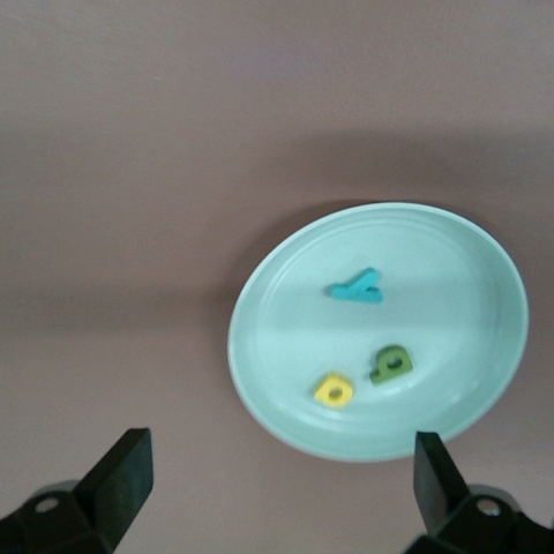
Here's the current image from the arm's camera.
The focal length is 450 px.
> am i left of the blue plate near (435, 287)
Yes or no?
yes
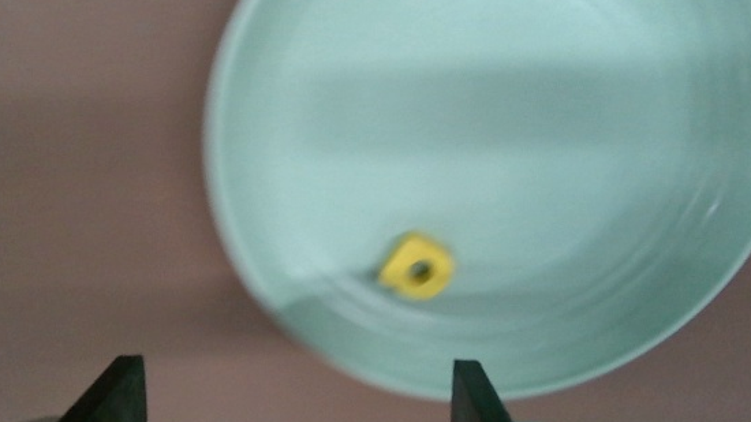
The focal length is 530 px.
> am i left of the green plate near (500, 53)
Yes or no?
yes
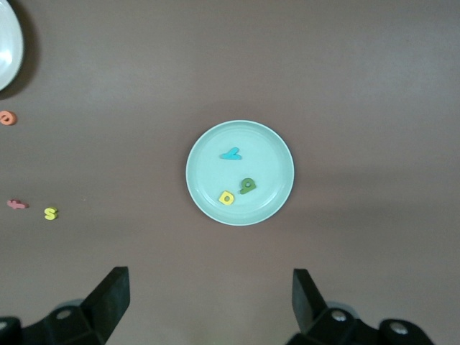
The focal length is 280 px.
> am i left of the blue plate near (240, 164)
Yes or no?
yes
